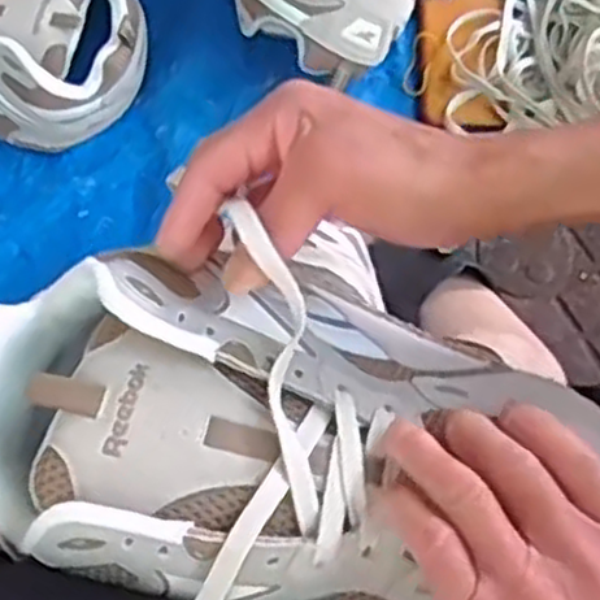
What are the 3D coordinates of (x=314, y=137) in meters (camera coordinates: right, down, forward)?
(0.005, -0.055, 0.314)

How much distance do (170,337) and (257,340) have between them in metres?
0.033

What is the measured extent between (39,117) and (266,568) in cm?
49.9

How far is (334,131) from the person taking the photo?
1.033 ft

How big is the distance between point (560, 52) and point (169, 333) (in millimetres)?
563

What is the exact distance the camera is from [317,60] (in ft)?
2.290

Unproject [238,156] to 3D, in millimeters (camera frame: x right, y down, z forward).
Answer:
(-22, -51, 332)

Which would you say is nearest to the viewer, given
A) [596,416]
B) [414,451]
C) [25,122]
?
[414,451]

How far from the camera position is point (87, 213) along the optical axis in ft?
2.429

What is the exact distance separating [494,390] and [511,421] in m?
0.032

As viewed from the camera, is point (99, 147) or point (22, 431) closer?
point (22, 431)

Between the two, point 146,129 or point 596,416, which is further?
point 146,129

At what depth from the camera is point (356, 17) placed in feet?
2.233

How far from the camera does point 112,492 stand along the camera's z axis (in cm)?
30.9

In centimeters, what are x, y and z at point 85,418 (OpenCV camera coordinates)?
(-7.4, 4.1, 31.9)

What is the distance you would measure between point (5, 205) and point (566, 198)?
0.535 metres

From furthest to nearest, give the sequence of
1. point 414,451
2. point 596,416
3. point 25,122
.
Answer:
point 25,122 → point 596,416 → point 414,451

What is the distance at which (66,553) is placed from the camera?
0.315 m

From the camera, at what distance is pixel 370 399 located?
0.338m

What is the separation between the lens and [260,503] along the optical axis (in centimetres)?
31.2

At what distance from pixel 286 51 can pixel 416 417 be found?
475 millimetres

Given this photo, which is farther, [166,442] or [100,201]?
[100,201]

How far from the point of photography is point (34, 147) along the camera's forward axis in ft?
2.449
